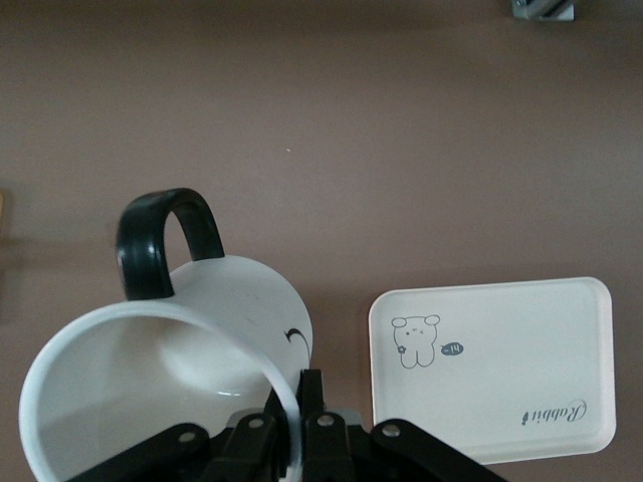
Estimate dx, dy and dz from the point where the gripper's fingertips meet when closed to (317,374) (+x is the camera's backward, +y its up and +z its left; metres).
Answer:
(0.008, 0.010, -0.008)

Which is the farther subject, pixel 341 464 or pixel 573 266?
pixel 573 266

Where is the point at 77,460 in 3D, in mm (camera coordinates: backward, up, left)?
(-141, -79, 90)

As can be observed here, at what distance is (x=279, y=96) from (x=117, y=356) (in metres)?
0.364

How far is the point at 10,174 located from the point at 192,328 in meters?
0.381

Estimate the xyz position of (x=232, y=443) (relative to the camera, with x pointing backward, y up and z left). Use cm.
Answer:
(-10.6, -5.4, 2.5)

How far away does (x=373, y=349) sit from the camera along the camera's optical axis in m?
0.460

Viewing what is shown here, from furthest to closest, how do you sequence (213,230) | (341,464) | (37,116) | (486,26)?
(486,26) → (37,116) → (213,230) → (341,464)

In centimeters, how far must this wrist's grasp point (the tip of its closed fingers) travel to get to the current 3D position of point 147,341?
7.4

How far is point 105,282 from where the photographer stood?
436mm

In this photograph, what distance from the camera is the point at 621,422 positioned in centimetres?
49.2

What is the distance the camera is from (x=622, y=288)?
1.605ft

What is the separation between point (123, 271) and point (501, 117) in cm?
47.6

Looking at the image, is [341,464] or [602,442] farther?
[602,442]

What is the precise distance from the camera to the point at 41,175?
429mm

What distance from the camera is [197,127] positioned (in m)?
0.442

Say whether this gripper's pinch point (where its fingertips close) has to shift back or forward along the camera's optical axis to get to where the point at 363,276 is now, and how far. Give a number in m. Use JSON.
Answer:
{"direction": "forward", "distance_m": 0.297}

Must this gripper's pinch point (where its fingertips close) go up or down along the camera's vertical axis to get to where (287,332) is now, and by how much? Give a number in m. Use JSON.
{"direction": "up", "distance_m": 0.029}

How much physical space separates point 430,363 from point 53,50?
1.834 feet

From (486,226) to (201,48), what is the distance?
0.395m

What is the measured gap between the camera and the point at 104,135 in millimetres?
434

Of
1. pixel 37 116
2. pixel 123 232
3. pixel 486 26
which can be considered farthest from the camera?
pixel 486 26

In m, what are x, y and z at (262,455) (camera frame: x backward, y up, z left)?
(-0.100, -0.054, 0.016)

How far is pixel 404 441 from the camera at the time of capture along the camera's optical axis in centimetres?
10.5

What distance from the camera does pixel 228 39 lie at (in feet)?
1.453

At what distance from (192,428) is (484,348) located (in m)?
0.438

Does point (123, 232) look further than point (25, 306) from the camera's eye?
No
